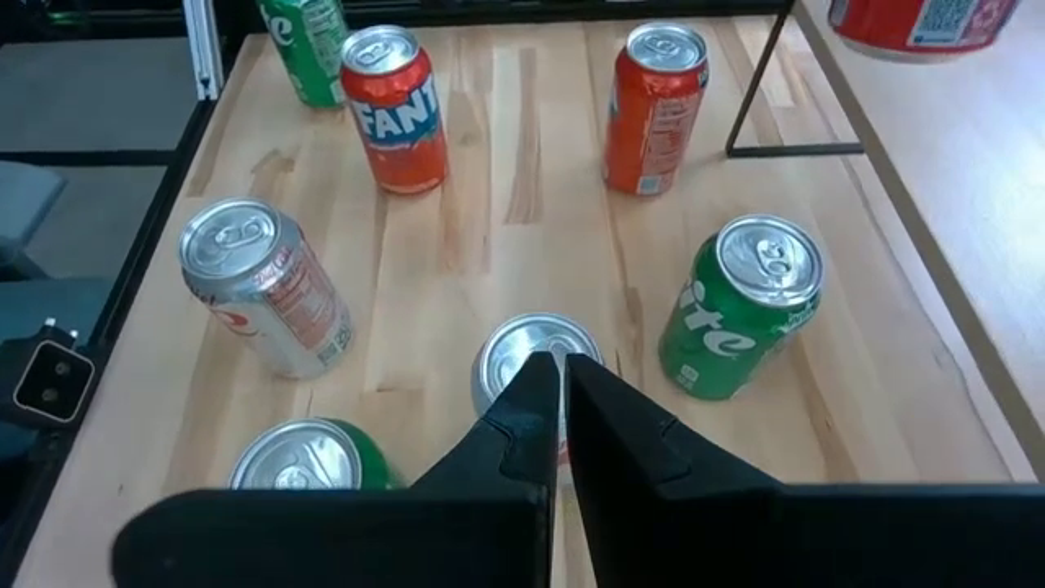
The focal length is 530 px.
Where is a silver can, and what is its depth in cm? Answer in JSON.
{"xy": [255, 276], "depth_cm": 27.7}
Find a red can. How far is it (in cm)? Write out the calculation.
Position in the image: (386, 64)
Edge pixels: (356, 122), (437, 97)
Apparent span = √((437 - 356)² + (122 - 97)²) = 85 px
Actual span ≈ 6.2 cm
Distance from the camera = focal length · actual span / apparent span = 530 · 6.2 / 85 = 38.7 cm
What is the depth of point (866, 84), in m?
0.29
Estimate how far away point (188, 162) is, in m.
0.48
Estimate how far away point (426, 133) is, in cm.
40.2
